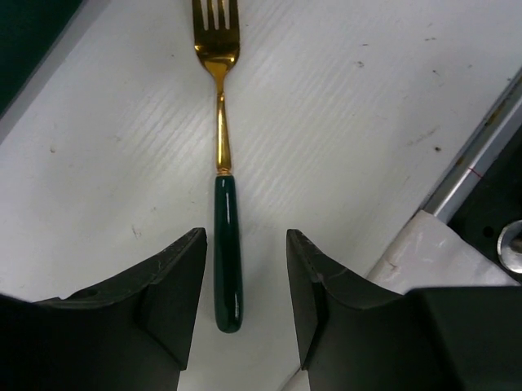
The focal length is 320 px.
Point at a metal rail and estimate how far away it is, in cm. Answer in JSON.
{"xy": [480, 154], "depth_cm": 17.0}
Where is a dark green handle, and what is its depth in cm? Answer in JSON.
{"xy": [229, 245], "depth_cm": 15.6}
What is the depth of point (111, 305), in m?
0.059
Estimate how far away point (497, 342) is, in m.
0.030
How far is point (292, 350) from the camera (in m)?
0.170
